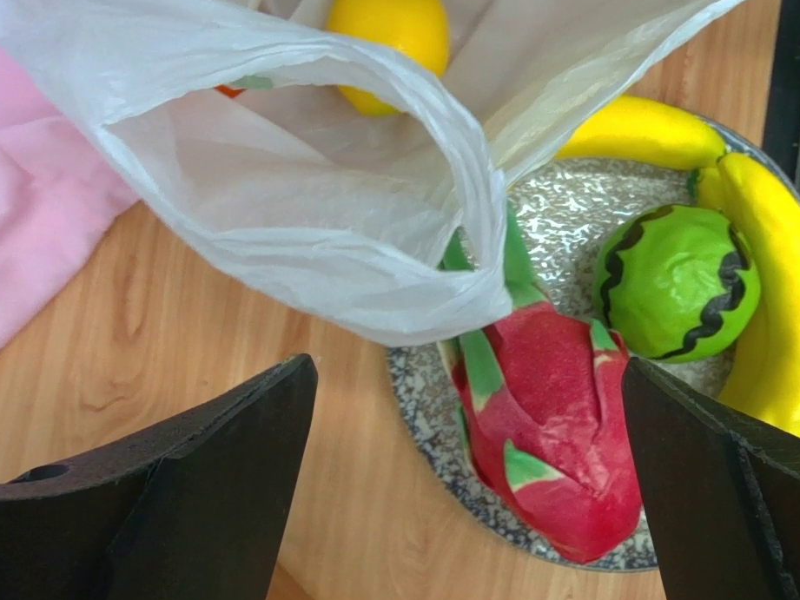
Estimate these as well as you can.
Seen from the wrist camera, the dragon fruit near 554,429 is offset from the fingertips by thirty-six millimetres right.
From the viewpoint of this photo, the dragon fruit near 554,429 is two hundred thirty-nine millimetres away.
